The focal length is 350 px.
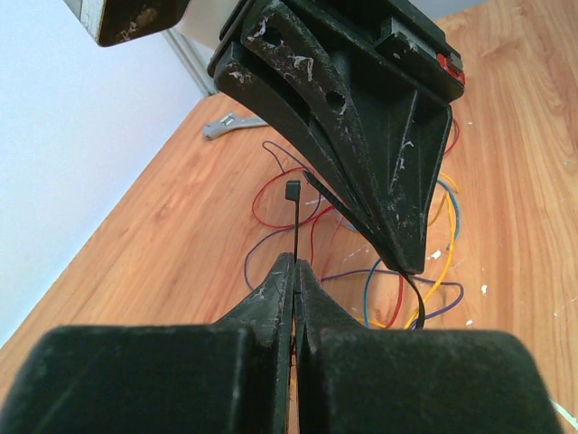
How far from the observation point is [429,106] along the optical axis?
0.527ft

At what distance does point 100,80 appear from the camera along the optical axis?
629mm

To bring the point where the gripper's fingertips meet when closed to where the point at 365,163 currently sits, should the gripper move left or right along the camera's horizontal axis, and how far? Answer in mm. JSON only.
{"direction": "right", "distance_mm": 29}

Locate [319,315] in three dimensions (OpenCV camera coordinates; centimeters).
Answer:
(0.6, 2.3, 8.5)

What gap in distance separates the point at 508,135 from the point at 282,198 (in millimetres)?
232

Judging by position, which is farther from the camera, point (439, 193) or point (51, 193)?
point (51, 193)

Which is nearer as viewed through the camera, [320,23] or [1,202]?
[320,23]

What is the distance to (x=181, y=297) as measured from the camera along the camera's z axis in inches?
14.41

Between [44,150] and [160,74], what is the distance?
0.303m

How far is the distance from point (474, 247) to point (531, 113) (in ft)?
0.522

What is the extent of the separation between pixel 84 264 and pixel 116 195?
0.161 meters

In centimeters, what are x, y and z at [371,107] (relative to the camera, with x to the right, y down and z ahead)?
(3.3, -4.9, 15.2)

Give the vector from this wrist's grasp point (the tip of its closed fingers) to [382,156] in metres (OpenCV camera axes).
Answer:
(0.038, -0.046, 0.001)

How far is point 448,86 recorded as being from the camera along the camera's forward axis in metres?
0.157

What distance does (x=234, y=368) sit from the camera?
3.4 centimetres

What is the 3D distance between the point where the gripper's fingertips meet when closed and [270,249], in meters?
0.208

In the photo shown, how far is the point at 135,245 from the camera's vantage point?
1.596ft

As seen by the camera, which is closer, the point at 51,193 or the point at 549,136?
the point at 549,136

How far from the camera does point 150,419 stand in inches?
1.16

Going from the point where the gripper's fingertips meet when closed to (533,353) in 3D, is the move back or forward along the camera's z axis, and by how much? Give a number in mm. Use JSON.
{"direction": "forward", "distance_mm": 47}

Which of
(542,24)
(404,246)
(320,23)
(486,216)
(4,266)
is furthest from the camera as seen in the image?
(4,266)

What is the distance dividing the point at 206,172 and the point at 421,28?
43.8 cm

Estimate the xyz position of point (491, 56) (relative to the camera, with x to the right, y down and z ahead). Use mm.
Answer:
(231, -192, 409)

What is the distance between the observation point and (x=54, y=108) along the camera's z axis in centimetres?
55.9

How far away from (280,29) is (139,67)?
0.699m

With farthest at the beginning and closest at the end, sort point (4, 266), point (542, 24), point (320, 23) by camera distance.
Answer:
point (4, 266) → point (542, 24) → point (320, 23)

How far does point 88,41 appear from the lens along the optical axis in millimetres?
616
